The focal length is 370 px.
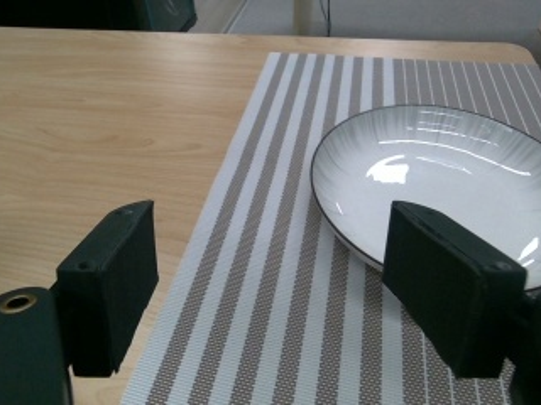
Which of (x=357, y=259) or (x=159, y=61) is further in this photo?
(x=159, y=61)

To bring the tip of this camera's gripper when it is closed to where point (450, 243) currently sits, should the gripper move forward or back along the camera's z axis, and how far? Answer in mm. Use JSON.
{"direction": "back", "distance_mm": 35}

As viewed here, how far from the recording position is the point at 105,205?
0.301 meters

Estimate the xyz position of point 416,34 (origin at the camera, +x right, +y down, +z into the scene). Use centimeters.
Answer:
(73.2, -84.8, 190.5)

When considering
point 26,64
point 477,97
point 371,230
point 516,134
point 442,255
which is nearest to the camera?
point 442,255

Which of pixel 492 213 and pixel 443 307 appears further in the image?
pixel 492 213

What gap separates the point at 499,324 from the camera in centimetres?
7.1

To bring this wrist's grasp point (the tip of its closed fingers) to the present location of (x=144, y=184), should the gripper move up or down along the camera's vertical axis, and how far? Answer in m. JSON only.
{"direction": "up", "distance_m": 0.022}

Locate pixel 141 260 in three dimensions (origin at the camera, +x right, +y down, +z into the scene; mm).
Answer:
(-31, 14, 85)

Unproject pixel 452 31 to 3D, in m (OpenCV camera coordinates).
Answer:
(0.906, -0.861, 1.907)

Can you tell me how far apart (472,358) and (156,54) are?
1.663 ft

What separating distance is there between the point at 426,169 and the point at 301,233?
12.2 cm

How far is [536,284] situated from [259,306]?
161 mm

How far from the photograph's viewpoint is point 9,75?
459 mm

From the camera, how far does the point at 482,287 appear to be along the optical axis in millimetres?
69

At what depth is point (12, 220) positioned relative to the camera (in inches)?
11.49

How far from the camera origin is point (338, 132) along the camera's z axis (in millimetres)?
310

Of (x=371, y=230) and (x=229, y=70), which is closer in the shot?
(x=371, y=230)

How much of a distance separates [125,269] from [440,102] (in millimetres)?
389

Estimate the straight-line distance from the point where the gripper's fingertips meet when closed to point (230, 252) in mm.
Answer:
160

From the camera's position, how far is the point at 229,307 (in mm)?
238

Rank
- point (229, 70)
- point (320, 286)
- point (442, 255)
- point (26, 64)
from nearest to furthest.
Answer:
point (442, 255) → point (320, 286) → point (229, 70) → point (26, 64)

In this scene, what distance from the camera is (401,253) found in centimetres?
9.3

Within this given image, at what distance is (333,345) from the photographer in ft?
0.730

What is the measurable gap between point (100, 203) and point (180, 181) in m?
0.070

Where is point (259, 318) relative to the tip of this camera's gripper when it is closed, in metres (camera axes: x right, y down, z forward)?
(-0.007, 0.067, 0.121)

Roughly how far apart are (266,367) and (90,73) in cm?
42.3
